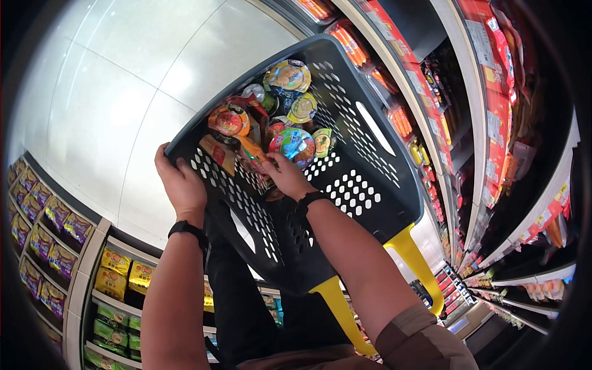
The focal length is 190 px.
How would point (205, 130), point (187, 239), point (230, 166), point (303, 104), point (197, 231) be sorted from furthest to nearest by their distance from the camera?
point (303, 104), point (230, 166), point (205, 130), point (197, 231), point (187, 239)

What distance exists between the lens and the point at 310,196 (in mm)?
392

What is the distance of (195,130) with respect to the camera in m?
0.35

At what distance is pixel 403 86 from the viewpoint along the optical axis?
16.63 inches

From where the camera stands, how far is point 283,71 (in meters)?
0.40

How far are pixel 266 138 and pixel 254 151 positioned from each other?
0.13m

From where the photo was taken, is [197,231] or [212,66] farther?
[212,66]

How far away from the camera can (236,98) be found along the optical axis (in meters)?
0.48

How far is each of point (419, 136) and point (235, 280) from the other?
959mm

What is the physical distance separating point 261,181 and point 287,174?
189 mm

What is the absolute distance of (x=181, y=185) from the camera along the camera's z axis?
0.28 m

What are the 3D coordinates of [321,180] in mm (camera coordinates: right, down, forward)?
(82, -29, 608)

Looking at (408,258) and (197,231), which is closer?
(197,231)

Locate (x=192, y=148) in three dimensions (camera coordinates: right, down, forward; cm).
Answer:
(-22.2, -8.7, 36.2)

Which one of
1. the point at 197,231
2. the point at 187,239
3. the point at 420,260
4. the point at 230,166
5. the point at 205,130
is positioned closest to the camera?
the point at 187,239

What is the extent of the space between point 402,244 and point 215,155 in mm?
488

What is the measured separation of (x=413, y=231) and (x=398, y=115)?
5.994 ft

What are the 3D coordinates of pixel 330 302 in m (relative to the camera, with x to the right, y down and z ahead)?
(0.082, 0.263, 0.382)

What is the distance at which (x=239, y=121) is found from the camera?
428 millimetres

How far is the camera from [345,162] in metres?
0.60

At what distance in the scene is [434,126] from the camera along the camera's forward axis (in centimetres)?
50.3

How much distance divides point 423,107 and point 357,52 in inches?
11.15

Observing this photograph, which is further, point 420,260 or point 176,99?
point 176,99
